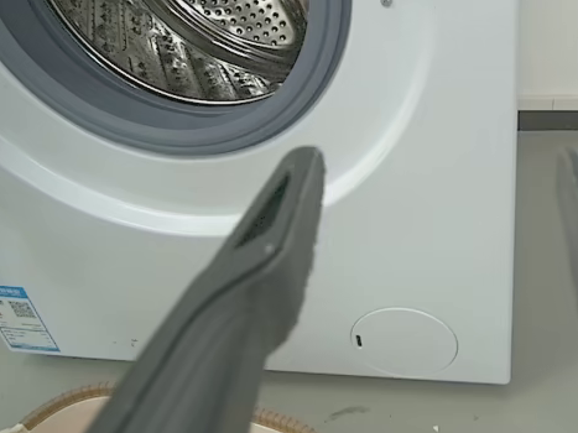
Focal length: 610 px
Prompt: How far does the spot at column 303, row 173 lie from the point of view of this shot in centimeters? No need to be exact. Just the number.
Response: 11

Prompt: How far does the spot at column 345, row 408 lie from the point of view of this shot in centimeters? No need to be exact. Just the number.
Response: 72

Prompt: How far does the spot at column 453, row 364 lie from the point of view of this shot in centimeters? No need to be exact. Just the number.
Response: 66

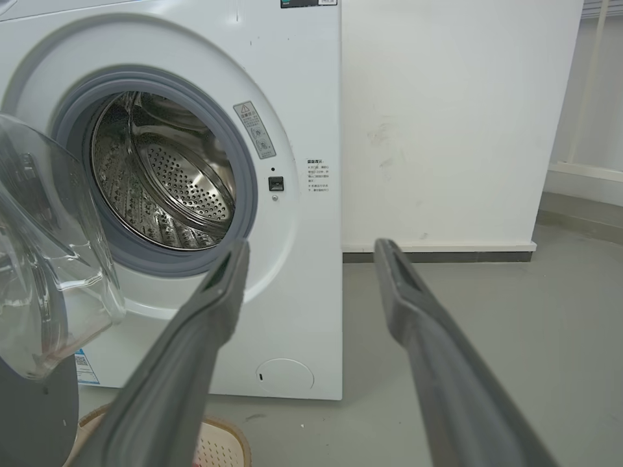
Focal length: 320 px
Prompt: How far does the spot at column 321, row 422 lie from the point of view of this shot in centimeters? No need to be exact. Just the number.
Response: 64

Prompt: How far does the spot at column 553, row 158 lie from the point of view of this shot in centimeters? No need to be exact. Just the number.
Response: 147

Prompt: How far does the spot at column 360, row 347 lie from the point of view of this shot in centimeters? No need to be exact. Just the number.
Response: 82

